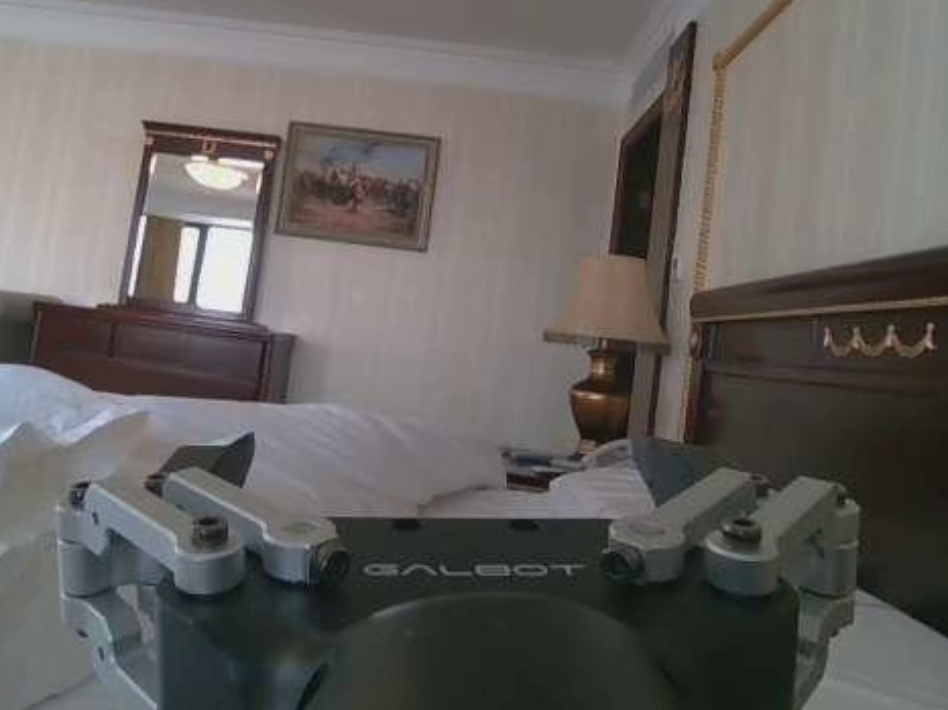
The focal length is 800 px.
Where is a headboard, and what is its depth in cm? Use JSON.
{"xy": [902, 381], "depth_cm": 123.9}
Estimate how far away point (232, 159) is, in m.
4.128
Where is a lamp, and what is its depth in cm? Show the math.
Location: (609, 316)
Opposite edges: (584, 260), (628, 425)
Apparent span = √((628 − 584)² + (425 − 260)²) = 171 px
Actual span ≈ 58.0 cm
Depth = focal length × actual span ÷ apparent span = 800 × 58.0 ÷ 171 = 271.3 cm
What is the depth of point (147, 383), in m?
3.593
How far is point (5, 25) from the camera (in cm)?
427.8
